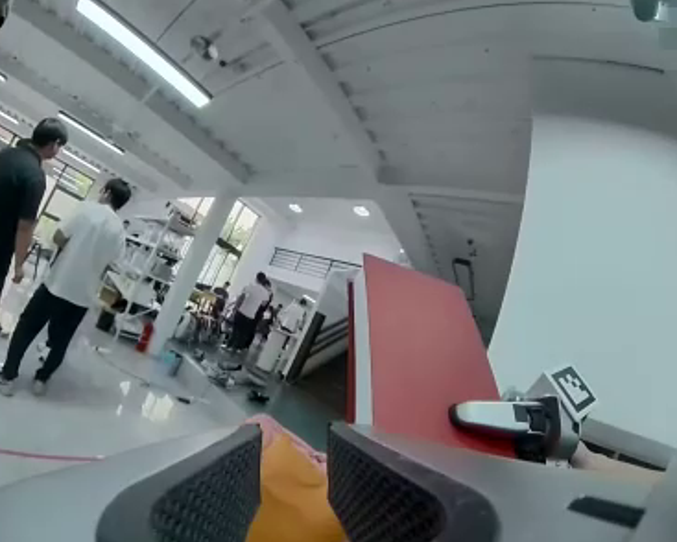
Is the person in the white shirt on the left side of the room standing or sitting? Standing
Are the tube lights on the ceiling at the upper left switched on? Yes, the tube lights at the upper left are glowing brightly.
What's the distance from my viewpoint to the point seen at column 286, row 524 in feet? 1.8 feet
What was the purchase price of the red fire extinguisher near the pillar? The price of the fire extinguisher cannot be determined from the photo.
